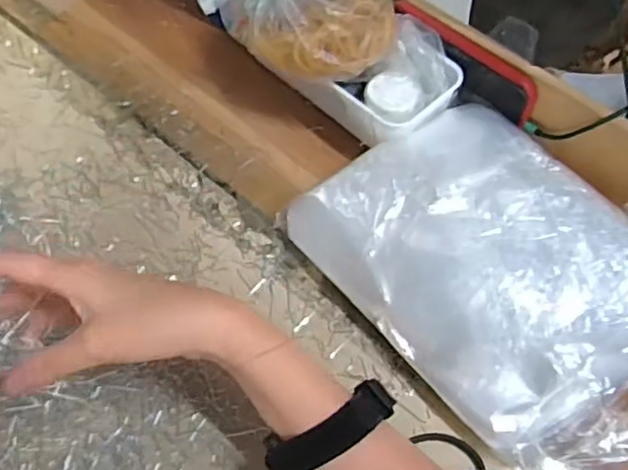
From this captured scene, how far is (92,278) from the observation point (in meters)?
0.37

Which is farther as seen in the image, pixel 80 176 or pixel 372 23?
pixel 80 176

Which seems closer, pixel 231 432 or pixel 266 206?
pixel 231 432

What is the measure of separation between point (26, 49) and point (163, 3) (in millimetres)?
138

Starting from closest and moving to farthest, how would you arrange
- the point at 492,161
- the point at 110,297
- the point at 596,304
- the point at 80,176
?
the point at 110,297 → the point at 596,304 → the point at 492,161 → the point at 80,176

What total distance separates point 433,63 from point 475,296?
0.20 metres

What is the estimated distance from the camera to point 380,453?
0.37 meters

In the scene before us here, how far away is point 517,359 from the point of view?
0.42 m

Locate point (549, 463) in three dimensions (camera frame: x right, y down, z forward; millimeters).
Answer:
(163, 158, 424)

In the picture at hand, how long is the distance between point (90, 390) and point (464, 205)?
0.30 metres

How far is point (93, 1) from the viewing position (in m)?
0.68

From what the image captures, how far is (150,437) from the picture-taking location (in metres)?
0.46

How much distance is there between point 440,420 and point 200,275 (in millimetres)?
220

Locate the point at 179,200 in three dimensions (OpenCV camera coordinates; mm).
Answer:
(-111, -28, 561)

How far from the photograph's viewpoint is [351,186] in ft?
1.66

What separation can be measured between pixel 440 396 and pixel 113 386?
9.30 inches

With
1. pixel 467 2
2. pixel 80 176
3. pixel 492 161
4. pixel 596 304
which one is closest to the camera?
pixel 596 304

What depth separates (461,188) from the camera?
48.3cm

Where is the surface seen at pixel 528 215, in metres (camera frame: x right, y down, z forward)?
(0.159, -0.014, 0.465)

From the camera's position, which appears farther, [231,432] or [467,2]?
[467,2]

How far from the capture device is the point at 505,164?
50.3cm

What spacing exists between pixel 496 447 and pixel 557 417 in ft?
0.16

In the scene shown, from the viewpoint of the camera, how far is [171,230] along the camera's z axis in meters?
0.55
